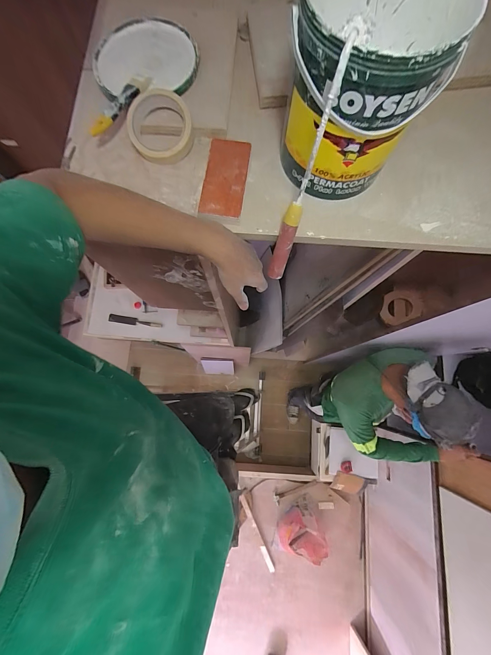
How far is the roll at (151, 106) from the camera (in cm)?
42.7
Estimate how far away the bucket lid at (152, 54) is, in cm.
43.0
